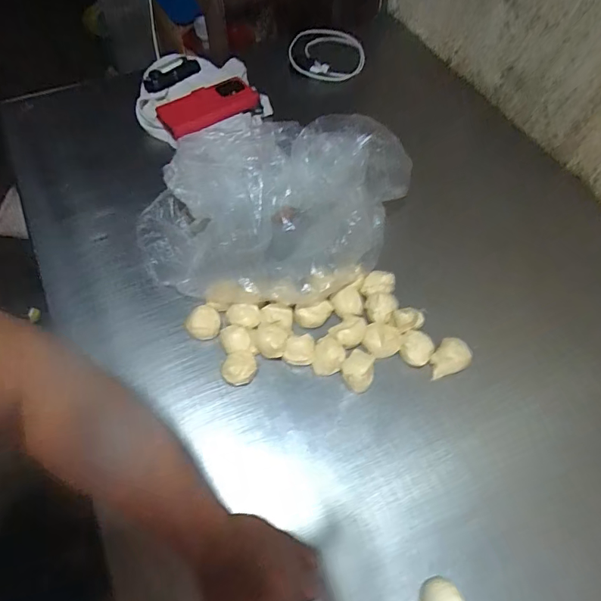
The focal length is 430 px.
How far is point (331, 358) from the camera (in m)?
0.529
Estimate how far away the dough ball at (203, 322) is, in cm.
56.2
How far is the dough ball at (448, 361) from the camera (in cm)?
55.3
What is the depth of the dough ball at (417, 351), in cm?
55.3
